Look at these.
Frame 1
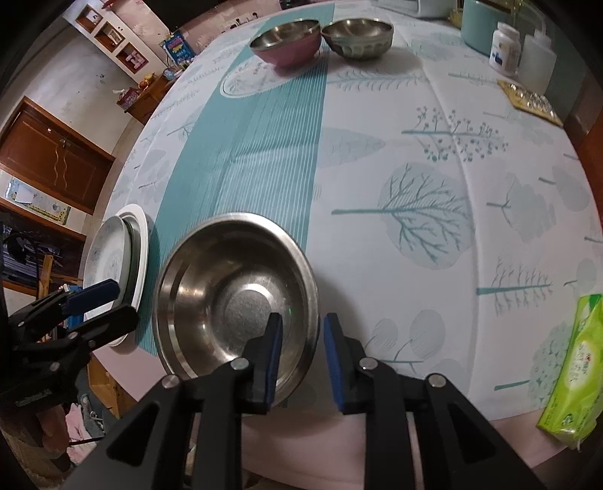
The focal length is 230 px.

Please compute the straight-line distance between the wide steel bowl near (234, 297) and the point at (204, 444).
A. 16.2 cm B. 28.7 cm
A
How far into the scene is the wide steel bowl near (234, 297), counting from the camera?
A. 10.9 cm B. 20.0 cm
B
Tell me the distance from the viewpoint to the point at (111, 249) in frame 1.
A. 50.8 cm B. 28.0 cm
B
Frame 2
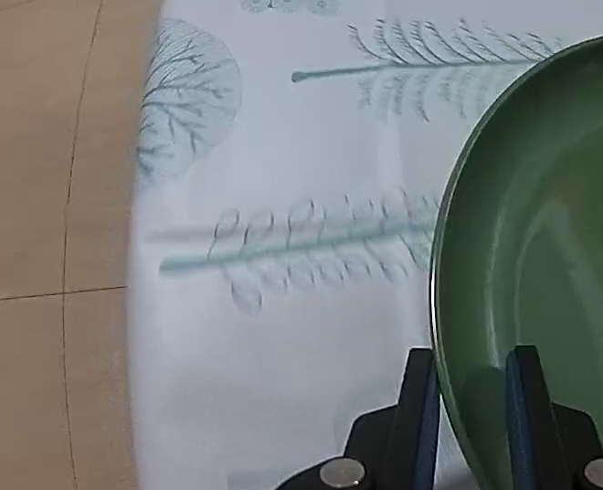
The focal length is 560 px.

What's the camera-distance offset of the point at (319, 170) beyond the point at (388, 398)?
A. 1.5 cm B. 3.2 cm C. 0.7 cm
B
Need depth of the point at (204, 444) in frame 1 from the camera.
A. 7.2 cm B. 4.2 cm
B
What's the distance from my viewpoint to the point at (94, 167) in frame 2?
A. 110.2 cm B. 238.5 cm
A
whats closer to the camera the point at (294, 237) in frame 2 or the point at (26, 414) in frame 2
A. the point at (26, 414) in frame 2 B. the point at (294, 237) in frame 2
B
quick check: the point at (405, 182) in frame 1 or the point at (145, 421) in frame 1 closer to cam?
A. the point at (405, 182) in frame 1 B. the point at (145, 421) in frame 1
B
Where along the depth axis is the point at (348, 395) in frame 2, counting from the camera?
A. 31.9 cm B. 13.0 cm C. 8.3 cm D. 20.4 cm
D
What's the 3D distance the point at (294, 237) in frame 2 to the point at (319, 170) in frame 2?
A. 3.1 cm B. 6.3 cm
A
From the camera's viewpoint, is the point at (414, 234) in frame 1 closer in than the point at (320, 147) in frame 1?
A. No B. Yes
B
